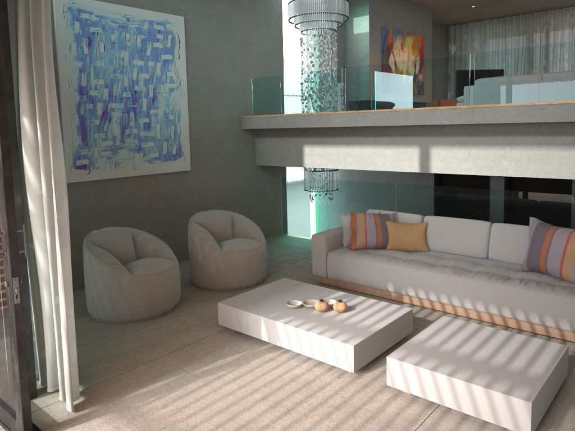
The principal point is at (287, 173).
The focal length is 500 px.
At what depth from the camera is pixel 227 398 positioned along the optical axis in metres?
3.31

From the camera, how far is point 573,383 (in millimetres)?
3384

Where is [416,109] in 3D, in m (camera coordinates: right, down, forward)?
(1.46, -0.73, 5.63)

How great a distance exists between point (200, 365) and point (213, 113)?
4.06 m

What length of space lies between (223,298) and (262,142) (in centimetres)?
302

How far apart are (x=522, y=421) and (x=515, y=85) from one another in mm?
3445

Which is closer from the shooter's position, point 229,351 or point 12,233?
point 12,233

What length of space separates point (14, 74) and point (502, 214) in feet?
17.1

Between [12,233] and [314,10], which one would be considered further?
[314,10]

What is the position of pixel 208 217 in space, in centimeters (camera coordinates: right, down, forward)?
(-95, 52, 595)

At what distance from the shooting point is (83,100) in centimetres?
560

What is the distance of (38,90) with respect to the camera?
3.10 metres

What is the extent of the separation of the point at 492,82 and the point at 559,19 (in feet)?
25.1

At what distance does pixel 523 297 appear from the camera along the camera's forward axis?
4169 millimetres

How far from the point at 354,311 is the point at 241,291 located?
1.71 meters

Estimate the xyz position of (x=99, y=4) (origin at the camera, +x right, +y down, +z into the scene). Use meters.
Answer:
(-2.16, -1.94, 5.69)

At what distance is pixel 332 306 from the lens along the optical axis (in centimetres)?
422

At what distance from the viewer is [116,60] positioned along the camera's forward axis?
5888 millimetres

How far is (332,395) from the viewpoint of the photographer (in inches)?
131

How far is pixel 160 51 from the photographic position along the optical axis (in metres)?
6.35

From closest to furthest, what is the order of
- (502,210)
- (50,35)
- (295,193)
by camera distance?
(50,35), (502,210), (295,193)

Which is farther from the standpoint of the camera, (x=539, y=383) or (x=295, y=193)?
(x=295, y=193)

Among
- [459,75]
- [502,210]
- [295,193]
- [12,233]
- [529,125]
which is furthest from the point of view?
[295,193]
